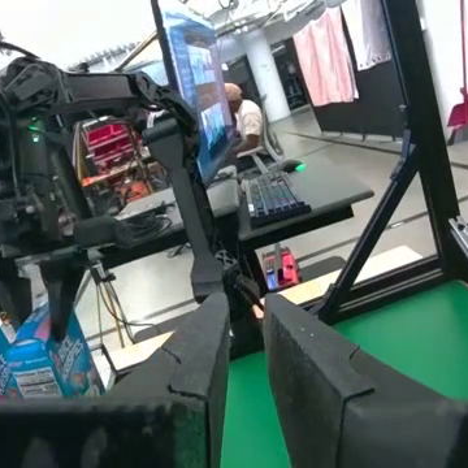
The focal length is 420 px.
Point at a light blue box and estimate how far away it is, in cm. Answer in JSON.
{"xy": [52, 365], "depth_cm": 36.7}
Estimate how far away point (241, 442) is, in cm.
52.3
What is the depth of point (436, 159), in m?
0.620
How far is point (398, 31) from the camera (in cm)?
57.3
